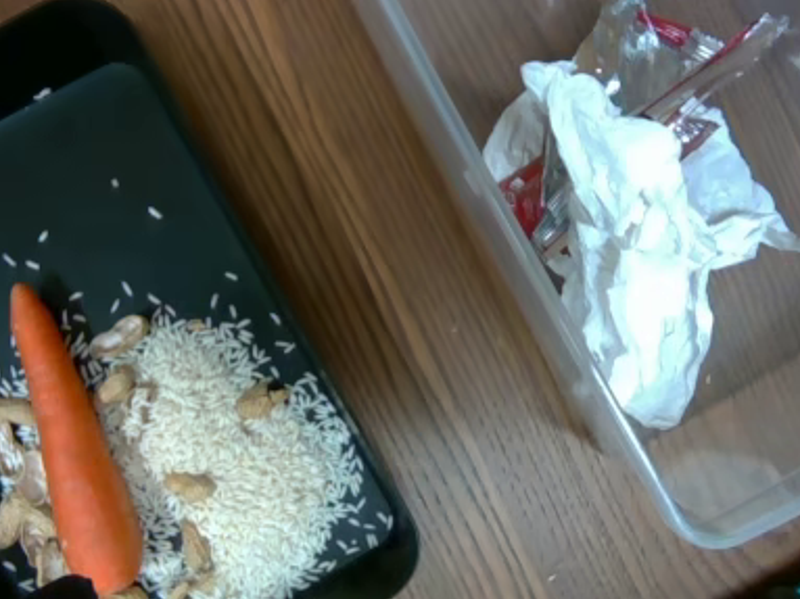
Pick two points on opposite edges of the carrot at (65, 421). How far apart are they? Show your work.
Actual size ≈ 13.5 cm
Opposite edges: (23, 284), (117, 589)
Size in pixels = √((117 - 23)² + (589 - 284)²) = 319 px
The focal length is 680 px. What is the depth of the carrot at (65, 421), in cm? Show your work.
Distance from the camera = focal length × actual size / size in pixels = 680 × 13.5 / 319 = 28.8 cm
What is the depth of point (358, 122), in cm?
30.5
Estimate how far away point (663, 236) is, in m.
0.255
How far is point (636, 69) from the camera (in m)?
0.294
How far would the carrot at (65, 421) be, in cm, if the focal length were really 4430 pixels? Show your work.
Distance from the camera = focal length × actual size / size in pixels = 4430 × 13.5 / 319 = 187.5 cm
